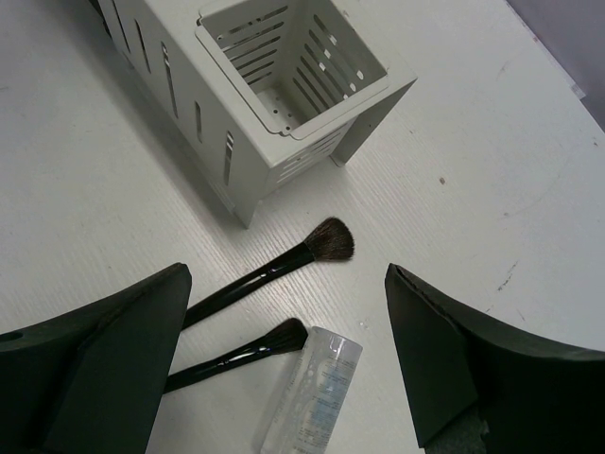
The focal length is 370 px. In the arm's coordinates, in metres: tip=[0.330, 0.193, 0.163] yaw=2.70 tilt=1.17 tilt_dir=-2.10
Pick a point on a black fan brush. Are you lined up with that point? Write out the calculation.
Black fan brush: at (286, 338)
Where the gripper would land if lowered straight down: (251, 303)
Gap right in the image ≈ 0.027 m
Gap up in the image ≈ -0.026 m
Image right, in the arm's axes = (cos(yaw), sin(yaw)) = (cos(2.70), sin(2.70)) = (-0.904, 0.427)
Image up, in the arm's axes = (-sin(yaw), cos(yaw)) = (-0.427, -0.904)
Move = gap right × image right + gap up × image up = 0.027 × (-0.904, 0.427) + (-0.026) × (-0.427, -0.904) = (-0.013, 0.035) m
Goal = tip + move = (0.330, 0.193) + (-0.013, 0.035) = (0.317, 0.228) m
Length of the move = √((-0.013)² + 0.035²) = 0.037 m
Lined up (within 0.02 m)? 0.037 ≥ 0.02, so no
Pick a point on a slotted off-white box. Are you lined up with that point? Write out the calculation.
Slotted off-white box: at (271, 85)
Where the gripper would land if lowered straight down: (251, 303)
Gap right in the image ≈ 0.004 m
Gap up in the image ≈ 0.174 m
Image right, in the arm's axes = (cos(yaw), sin(yaw)) = (cos(2.70), sin(2.70)) = (-0.904, 0.427)
Image up, in the arm's axes = (-sin(yaw), cos(yaw)) = (-0.427, -0.904)
Move = gap right × image right + gap up × image up = 0.004 × (-0.904, 0.427) + 0.174 × (-0.427, -0.904) = (-0.078, -0.156) m
Goal = tip + move = (0.330, 0.193) + (-0.078, -0.156) = (0.252, 0.037) m
Length of the move = √((-0.078)² + (-0.156)²) = 0.174 m
Lined up (within 0.02 m)? 0.174 ≥ 0.02, so no
